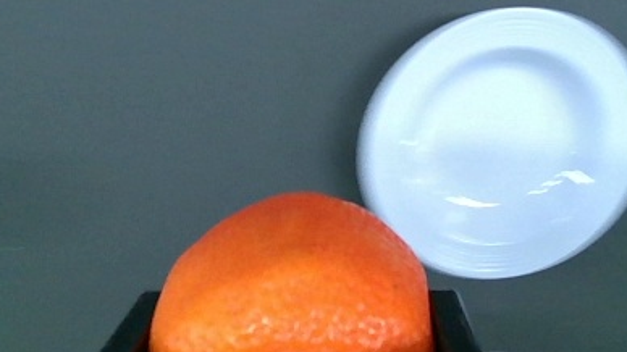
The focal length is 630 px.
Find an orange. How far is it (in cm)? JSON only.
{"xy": [291, 336], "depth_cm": 11.9}
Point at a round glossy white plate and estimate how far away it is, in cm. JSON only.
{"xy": [506, 138], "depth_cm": 49.1}
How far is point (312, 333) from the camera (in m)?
0.119
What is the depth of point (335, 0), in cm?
46.1
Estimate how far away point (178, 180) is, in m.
0.489
